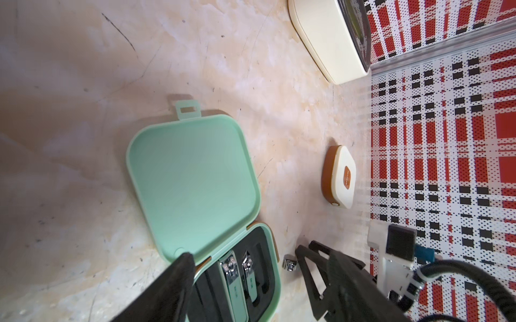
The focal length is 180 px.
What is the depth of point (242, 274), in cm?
18.2
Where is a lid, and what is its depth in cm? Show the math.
Location: (189, 160)
Edges: (174, 121), (219, 247)
Span in the image = sqrt((219 - 174)^2 + (247 - 121)^2) = 134 px
Real span ≈ 10.7 cm
Distance from the camera = focal length * real span / span in the image = 180 * 10.7 / 134 = 14.4 cm
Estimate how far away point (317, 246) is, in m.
0.301
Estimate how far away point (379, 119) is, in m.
0.705
